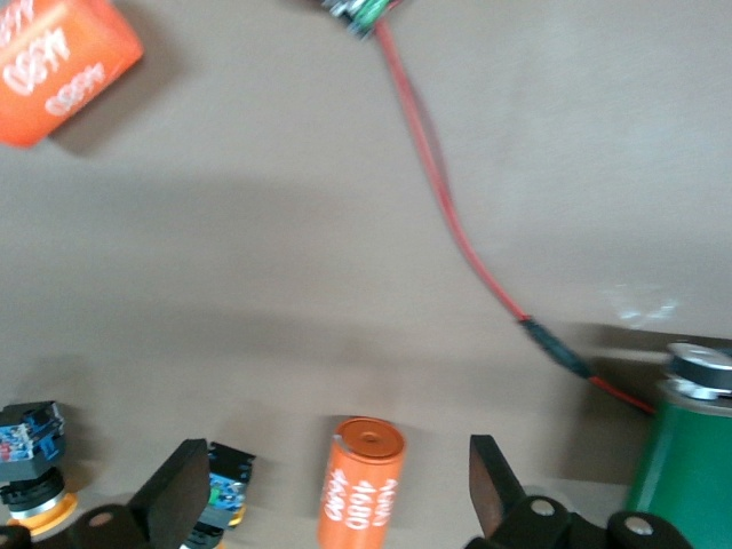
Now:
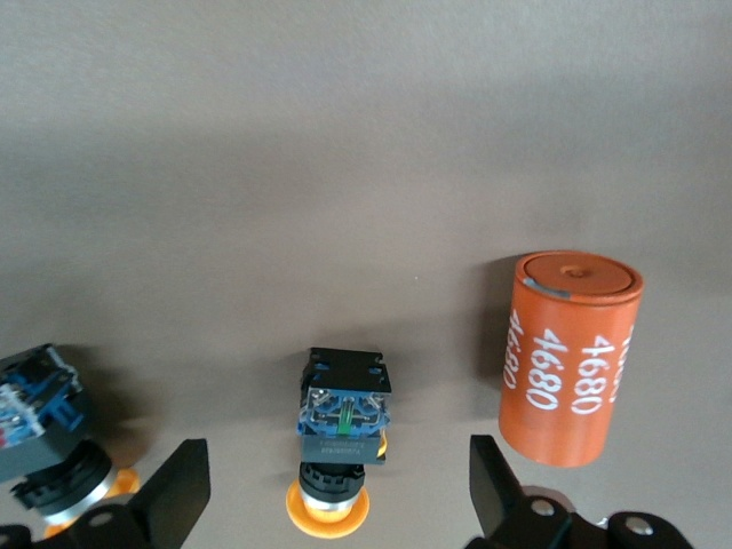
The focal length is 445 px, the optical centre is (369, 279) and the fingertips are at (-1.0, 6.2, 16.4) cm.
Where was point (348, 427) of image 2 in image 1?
[214, 499]
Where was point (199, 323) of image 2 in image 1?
[147, 409]
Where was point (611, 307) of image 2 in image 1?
[371, 465]
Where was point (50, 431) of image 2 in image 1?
[37, 457]
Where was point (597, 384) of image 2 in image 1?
[363, 511]
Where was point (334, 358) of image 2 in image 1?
[222, 452]
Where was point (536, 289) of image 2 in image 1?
[338, 443]
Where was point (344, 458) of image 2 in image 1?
[208, 520]
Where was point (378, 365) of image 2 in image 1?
[248, 464]
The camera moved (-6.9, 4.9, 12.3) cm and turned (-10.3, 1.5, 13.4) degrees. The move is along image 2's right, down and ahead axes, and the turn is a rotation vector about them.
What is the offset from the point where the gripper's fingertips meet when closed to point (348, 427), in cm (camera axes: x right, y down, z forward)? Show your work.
Same point in image 1: (214, 499)
Lens distortion: small
With the camera's turn undone = (214, 499) rotated by (10.3, -1.5, -13.4) degrees = (256, 437)
Parallax in x = 256 - 348 = -92 px
Pixels from centre = 256 - 369 = -113 px
Depth = (focal length * move right - pixels from centre * move ahead) / parallax = (445 * (-6.9) - (-113) * 12.3) / (-92) = (-3070.5 - (-1389.9)) / (-92) = -1680.6 / (-92) = 18.3 cm
Right of the camera = (x - centre x) * depth / focal length = (348 - 369) * 18.3 / 445 = -0.9 cm
Down from the camera = (y - centre y) * depth / focal length = (427 - 279) * 18.3 / 445 = 6.1 cm
Offset = (right, down, depth) - fingertips = (-0.9, 6.1, 18.3) - (-1.0, 6.2, 16.4) = (0.1, -0.1, 1.9) cm
Between the fingers? no
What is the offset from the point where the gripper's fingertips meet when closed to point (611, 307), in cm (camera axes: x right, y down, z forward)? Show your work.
Same point in image 1: (371, 465)
Lens distortion: small
With the camera's turn undone = (371, 465) rotated by (10.3, -1.5, -13.4) degrees = (391, 373)
Parallax in x = 391 - 611 = -220 px
Pixels from centre = 391 - 369 = 22 px
Depth = (focal length * move right - pixels from centre * move ahead) / parallax = (445 * (-6.9) - 22 * 12.3) / (-220) = (-3070.5 - 270.6) / (-220) = -3341.1 / (-220) = 15.2 cm
Right of the camera = (x - centre x) * depth / focal length = (611 - 369) * 15.2 / 445 = 8.3 cm
Down from the camera = (y - centre y) * depth / focal length = (307 - 279) * 15.2 / 445 = 1.0 cm
Offset = (right, down, depth) - fingertips = (8.3, 1.0, 15.2) - (-1.0, 6.2, 16.4) = (9.3, -5.2, -1.2) cm
Between the fingers? no
